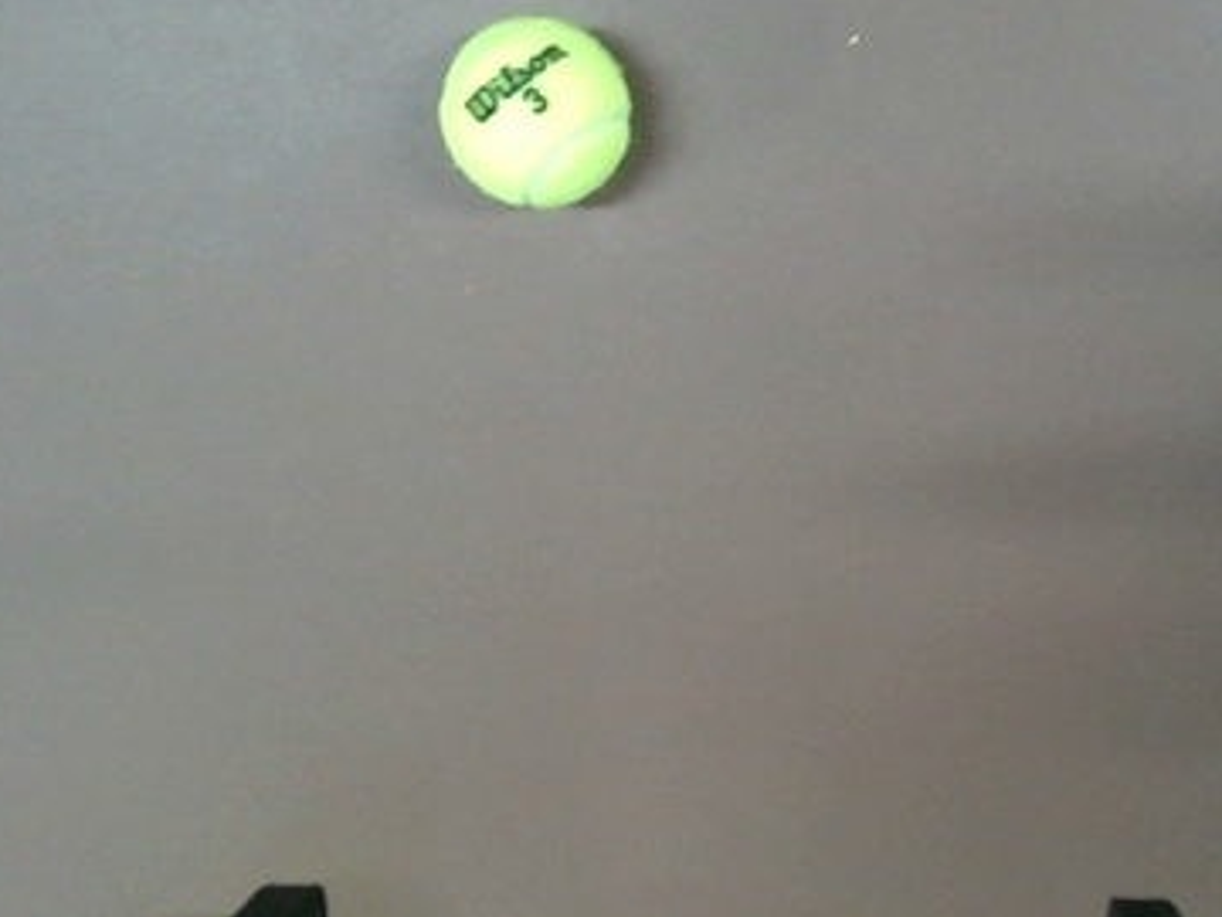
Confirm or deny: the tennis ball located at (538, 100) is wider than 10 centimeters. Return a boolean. false
